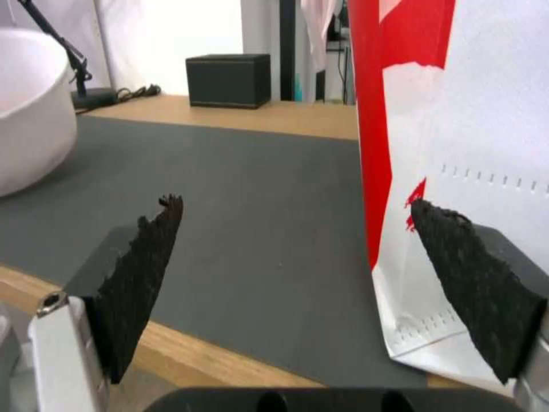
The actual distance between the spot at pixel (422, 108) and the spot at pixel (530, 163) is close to 0.05 metres.
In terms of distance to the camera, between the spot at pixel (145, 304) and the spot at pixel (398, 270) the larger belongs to the spot at pixel (398, 270).
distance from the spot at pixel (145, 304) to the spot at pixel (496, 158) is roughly 0.17 metres
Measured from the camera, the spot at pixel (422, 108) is 0.15 metres away.
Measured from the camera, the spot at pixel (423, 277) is 0.17 metres away.
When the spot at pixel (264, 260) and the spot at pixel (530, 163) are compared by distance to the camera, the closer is the spot at pixel (530, 163).
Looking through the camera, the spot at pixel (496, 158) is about 0.14 metres away.
